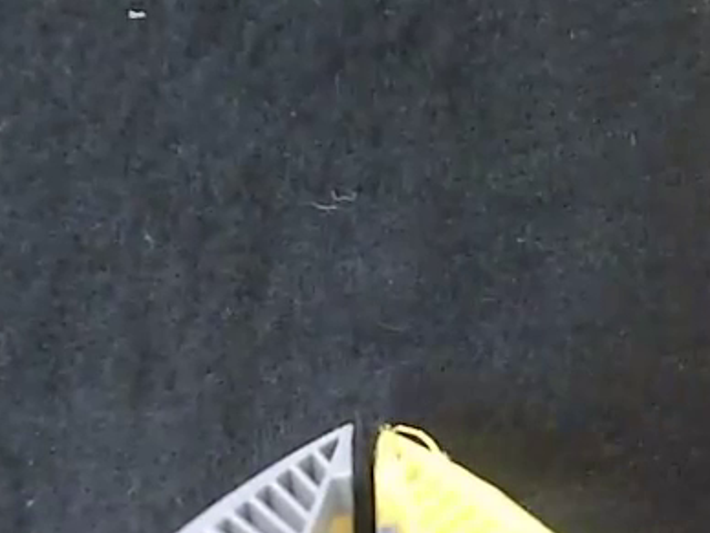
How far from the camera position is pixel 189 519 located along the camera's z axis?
0.134 metres

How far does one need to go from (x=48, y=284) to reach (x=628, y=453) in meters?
0.100

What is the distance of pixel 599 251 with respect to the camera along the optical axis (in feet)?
0.455

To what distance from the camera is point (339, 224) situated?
14.2 cm

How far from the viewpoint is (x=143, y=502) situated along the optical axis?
0.136 meters

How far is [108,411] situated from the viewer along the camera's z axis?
139 mm

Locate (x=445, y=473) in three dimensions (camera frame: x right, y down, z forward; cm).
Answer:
(1.2, 2.8, 11.3)

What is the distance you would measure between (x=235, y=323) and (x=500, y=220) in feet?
0.157

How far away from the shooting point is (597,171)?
141 mm

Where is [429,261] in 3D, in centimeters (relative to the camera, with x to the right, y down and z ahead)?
(1.3, -0.1, 14.0)

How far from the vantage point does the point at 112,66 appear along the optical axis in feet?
0.488

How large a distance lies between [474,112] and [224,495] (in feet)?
0.251

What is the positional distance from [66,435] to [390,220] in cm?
6.4

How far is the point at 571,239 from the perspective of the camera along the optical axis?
0.457ft

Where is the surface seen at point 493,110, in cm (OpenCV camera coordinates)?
(2.4, -2.7, 14.3)

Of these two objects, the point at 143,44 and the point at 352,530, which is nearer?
the point at 352,530

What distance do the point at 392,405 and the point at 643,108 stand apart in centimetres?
6.7

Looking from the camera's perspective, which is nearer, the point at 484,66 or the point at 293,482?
the point at 293,482

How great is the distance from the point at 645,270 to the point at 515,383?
2.9 cm

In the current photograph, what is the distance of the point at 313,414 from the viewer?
13.7 centimetres
